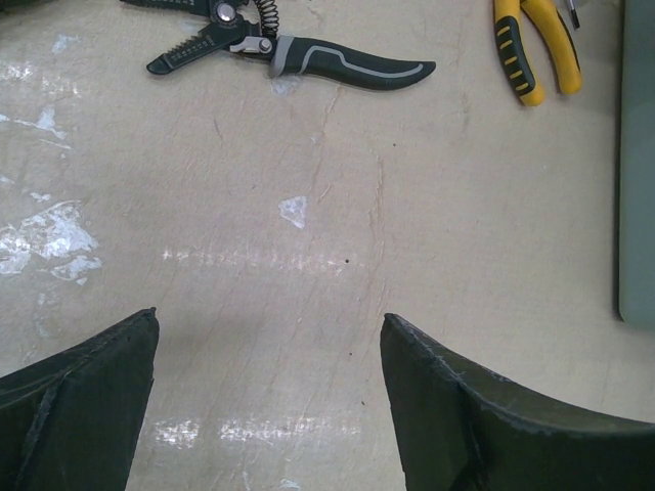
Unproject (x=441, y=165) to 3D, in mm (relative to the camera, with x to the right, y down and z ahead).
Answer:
(70, -49, 277)

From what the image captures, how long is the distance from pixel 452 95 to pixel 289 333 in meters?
0.181

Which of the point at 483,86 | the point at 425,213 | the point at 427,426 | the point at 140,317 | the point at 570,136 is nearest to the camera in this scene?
the point at 427,426

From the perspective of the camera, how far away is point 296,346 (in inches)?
9.01

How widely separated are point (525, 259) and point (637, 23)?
206mm

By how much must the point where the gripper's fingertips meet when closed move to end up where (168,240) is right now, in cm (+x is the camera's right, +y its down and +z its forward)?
(-5.7, -2.8, 5.8)

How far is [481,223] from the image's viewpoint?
0.944 feet

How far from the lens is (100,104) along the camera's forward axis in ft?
0.640

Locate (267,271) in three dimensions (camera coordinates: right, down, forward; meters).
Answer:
(-0.031, 0.013, 0.225)

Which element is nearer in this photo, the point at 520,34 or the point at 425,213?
the point at 425,213

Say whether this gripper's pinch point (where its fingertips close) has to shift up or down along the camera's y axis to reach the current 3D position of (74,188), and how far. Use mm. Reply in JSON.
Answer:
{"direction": "up", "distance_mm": 51}

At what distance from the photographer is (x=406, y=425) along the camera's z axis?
0.116m

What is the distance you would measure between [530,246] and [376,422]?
0.158m

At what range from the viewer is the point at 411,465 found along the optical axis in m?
0.111

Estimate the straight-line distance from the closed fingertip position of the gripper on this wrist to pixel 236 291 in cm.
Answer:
7.5

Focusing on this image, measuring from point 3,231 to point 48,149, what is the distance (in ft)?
0.132

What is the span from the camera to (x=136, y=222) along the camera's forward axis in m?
0.199

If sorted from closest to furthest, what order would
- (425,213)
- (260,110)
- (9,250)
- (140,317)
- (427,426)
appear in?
(427,426)
(140,317)
(9,250)
(260,110)
(425,213)

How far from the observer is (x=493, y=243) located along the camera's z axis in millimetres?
291

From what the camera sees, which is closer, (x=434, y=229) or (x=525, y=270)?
(x=434, y=229)

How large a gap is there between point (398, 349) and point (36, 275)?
156 millimetres

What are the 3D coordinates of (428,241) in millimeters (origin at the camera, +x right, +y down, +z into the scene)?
(60, -2, 269)

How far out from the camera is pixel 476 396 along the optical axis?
0.081 m

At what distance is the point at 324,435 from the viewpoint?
0.232 meters

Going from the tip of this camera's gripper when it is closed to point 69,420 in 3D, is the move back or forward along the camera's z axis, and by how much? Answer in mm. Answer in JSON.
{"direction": "back", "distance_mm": 65}

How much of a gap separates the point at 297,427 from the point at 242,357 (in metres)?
0.048

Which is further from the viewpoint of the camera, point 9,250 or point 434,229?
point 434,229
